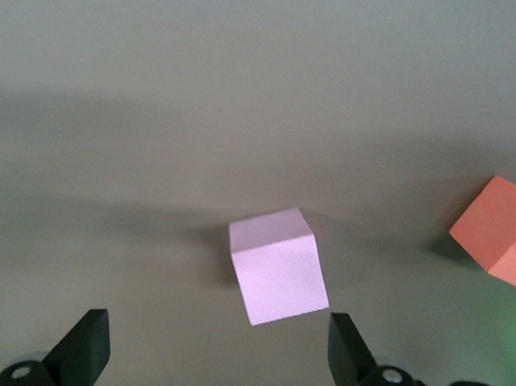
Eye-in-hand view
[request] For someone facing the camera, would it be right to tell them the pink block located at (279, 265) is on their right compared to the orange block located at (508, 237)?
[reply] yes
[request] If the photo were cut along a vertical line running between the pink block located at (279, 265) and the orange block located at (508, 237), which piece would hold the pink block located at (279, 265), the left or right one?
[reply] left
